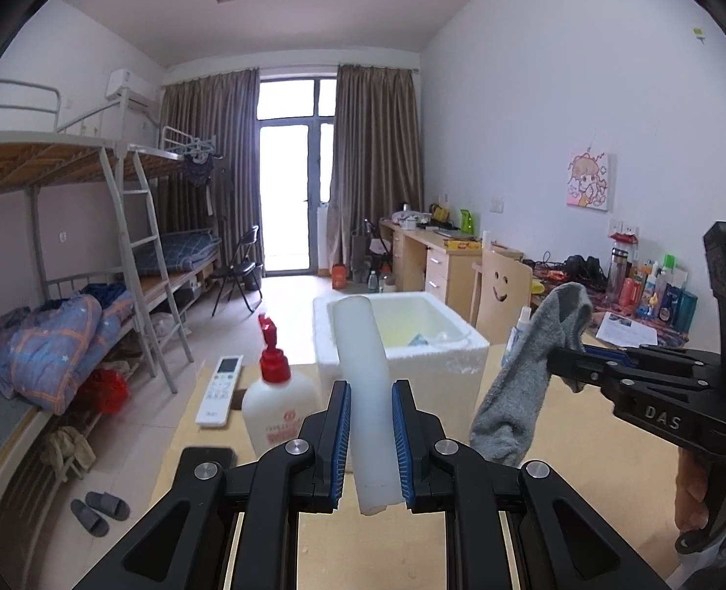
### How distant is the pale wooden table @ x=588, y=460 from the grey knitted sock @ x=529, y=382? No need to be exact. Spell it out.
twenty-nine centimetres

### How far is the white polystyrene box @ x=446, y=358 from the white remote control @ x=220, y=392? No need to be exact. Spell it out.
thirty-five centimetres

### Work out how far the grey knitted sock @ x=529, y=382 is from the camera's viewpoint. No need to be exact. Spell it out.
sixteen centimetres

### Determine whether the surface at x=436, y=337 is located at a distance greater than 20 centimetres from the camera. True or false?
true

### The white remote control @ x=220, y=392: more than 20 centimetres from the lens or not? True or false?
true

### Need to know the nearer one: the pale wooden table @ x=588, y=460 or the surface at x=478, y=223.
the pale wooden table @ x=588, y=460

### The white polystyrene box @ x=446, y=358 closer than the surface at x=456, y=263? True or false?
true

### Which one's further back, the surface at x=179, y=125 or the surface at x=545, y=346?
the surface at x=179, y=125

